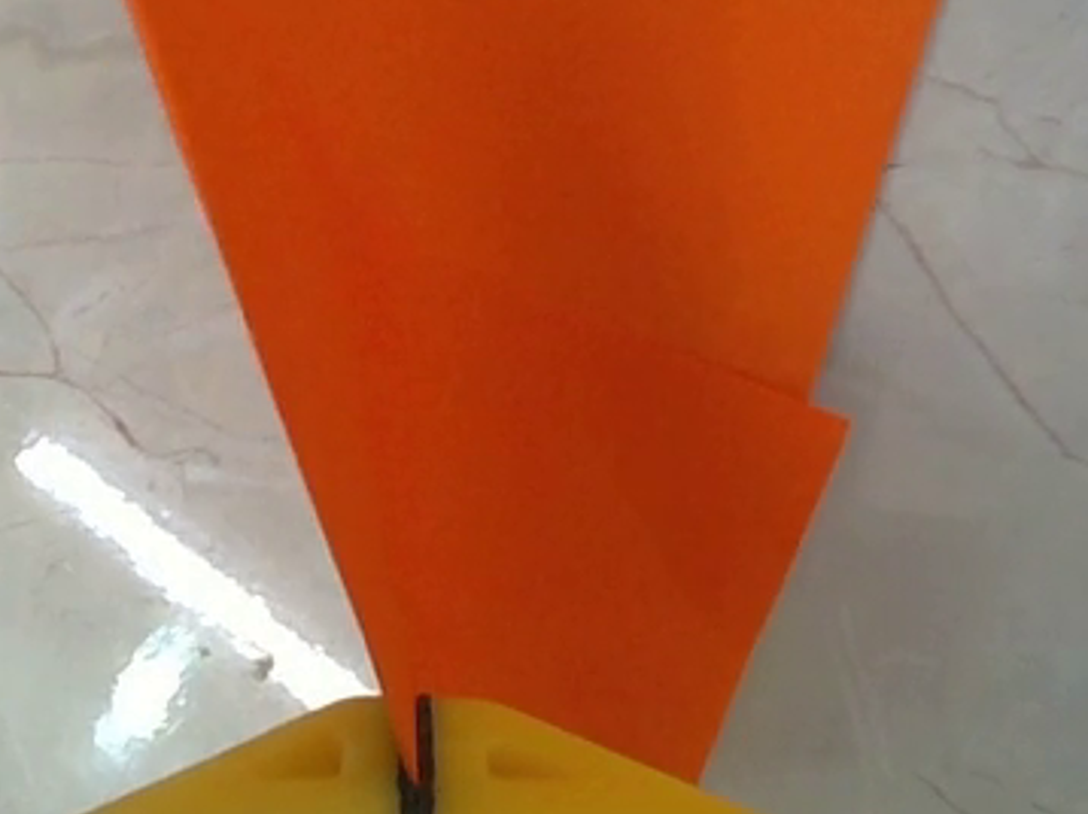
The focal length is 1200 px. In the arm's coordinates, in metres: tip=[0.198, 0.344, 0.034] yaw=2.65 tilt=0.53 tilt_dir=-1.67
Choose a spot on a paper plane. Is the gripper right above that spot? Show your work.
Paper plane: pixel (506, 37)
Going straight down, the gripper lands at: (466, 686)
Gap right in the image ≈ 0.004 m
Gap up in the image ≈ 0.062 m
Image right, in the arm's axes = (cos(yaw), sin(yaw)) = (cos(2.65), sin(2.65)) = (-0.882, 0.472)
Image up, in the arm's axes = (-sin(yaw), cos(yaw)) = (-0.472, -0.882)
Move = gap right × image right + gap up × image up = 0.004 × (-0.882, 0.472) + 0.062 × (-0.472, -0.882) = (-0.033, -0.053) m
New position = tip + move = (0.198, 0.344) + (-0.033, -0.053) = (0.165, 0.291) m
Distance to move = √((-0.033)² + (-0.053)²) = 0.062 m
Lined up (within 0.02 m)? 0.062 ≥ 0.02, so no
